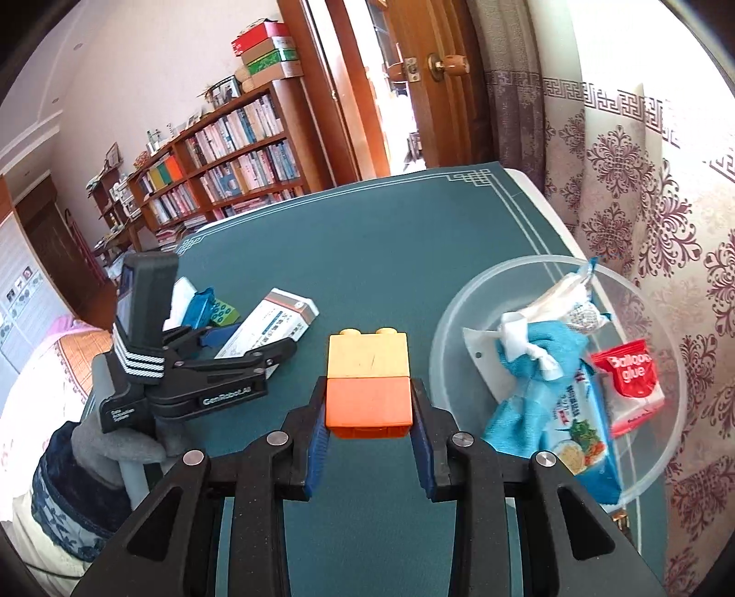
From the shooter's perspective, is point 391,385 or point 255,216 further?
point 255,216

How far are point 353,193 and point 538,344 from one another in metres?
0.45

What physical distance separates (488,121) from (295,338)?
957mm

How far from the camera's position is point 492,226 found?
336 millimetres

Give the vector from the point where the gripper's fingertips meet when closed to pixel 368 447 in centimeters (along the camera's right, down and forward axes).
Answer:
(-0.1, 6.6, 6.6)

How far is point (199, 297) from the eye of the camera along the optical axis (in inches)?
12.85

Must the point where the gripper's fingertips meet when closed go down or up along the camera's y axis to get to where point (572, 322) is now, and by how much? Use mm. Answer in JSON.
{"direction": "up", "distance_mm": 28}

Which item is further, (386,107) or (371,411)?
(386,107)

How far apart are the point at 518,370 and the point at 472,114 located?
0.80 m

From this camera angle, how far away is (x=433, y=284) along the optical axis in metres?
0.29

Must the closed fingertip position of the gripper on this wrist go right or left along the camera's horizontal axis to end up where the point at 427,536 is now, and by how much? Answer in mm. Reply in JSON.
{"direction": "right", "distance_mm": 38}

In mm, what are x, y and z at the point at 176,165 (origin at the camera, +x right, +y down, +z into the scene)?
(-1269, -964, 1366)

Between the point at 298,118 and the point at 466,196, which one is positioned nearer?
the point at 466,196

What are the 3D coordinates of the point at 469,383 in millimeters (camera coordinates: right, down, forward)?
(77, 55, 202)

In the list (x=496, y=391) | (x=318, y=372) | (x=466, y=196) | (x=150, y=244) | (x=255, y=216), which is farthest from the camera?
(x=150, y=244)

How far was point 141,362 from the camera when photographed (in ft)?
0.41

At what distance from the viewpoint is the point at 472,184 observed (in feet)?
1.39

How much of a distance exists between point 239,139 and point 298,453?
62.04 inches

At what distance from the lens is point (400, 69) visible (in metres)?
0.45

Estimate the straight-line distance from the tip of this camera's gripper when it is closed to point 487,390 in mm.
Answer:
116

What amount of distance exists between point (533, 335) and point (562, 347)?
0.02 m

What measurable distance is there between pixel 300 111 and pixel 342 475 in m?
1.40

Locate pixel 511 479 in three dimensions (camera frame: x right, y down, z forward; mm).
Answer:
(40, 48, 62)

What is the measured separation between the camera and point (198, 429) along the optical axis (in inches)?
9.29

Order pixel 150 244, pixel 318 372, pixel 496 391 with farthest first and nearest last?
pixel 150 244 → pixel 318 372 → pixel 496 391

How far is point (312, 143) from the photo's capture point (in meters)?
1.18

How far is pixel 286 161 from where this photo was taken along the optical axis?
121.1cm
